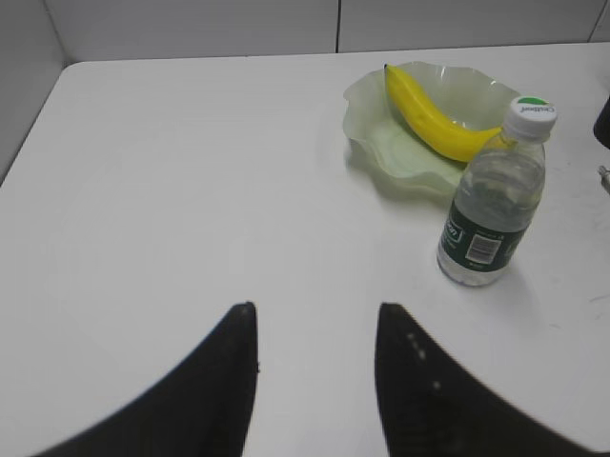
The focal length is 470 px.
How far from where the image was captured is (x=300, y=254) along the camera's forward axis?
0.444 meters

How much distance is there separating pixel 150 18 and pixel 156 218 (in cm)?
32.8

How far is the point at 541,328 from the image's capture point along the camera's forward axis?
393 millimetres

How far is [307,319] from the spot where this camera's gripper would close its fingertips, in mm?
282

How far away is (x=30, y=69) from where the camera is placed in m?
0.585

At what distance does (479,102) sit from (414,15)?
7.55 inches

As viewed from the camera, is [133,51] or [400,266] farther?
[133,51]

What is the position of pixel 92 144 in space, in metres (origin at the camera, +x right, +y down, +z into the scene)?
(-0.250, -0.080, 0.556)

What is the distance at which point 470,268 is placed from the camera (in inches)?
15.66

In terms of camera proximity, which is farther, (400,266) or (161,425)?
(400,266)

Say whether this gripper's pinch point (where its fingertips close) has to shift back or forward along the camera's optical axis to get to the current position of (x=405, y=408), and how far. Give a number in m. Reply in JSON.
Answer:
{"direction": "back", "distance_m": 0.031}

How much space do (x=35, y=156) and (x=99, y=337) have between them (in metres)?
0.266

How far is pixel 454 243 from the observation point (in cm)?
39.3

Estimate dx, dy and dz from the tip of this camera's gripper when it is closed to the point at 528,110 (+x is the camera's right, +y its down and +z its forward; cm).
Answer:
(14.6, -9.9, 19.3)

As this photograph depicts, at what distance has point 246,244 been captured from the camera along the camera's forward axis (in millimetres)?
452

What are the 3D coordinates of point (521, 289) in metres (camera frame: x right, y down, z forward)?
(0.192, 0.069, 0.419)

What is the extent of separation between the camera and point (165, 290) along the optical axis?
41.5cm

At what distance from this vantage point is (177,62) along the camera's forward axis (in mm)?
684

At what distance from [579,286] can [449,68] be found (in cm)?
29.6

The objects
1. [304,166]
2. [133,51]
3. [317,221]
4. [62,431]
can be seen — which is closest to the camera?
[62,431]

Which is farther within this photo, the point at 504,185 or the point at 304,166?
the point at 304,166

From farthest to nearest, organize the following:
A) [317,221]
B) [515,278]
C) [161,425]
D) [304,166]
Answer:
[304,166] > [317,221] > [515,278] > [161,425]

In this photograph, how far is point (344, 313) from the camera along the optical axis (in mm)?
400

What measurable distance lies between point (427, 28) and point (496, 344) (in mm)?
486

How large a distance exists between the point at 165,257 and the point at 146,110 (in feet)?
0.810

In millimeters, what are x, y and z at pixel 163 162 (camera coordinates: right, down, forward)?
(-161, -57, 535)

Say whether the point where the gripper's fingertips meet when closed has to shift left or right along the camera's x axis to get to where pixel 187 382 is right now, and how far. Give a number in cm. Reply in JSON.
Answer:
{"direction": "left", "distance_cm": 2.2}
